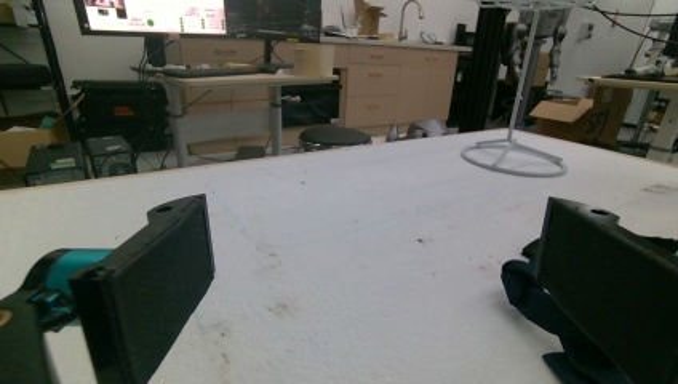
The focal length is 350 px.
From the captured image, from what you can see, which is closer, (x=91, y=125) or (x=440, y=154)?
(x=440, y=154)

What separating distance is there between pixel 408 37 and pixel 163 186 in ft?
11.378

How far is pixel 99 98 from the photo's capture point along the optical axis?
82.91 inches

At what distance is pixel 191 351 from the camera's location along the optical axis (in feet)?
0.546

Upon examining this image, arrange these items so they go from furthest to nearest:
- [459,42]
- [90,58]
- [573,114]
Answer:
[459,42] → [90,58] → [573,114]

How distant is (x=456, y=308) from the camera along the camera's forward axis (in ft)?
0.666

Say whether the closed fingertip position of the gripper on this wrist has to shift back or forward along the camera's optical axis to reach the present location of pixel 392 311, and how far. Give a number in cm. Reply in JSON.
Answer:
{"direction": "forward", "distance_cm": 8.5}

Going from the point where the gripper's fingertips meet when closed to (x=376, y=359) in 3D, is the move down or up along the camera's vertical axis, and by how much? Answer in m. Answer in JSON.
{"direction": "down", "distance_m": 0.075}

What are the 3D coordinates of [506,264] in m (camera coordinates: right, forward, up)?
(0.099, 0.203, -0.044)

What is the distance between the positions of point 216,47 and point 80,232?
2.321m

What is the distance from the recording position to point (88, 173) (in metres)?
1.361

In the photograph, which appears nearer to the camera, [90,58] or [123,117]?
[123,117]

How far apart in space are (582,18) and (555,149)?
3.943m

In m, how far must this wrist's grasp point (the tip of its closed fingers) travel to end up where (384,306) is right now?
0.109

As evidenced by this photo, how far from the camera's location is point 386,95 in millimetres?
3089

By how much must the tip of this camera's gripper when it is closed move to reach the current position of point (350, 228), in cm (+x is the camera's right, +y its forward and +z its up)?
(0.0, 17.6, -2.5)

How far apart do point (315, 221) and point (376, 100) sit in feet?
9.527

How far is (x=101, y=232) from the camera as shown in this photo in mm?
264

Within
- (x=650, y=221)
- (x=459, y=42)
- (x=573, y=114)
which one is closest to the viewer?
(x=650, y=221)

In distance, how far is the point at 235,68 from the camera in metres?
1.592

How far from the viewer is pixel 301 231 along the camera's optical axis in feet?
0.917

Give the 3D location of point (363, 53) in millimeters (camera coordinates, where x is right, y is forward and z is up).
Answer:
(214, 2846, 1125)

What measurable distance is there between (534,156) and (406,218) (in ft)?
1.080

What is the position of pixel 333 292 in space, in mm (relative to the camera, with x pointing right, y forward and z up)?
(-3, 211, -62)

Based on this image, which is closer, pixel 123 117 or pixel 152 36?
pixel 152 36

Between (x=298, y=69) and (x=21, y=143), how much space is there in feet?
4.933

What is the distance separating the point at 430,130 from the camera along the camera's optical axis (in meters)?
2.479
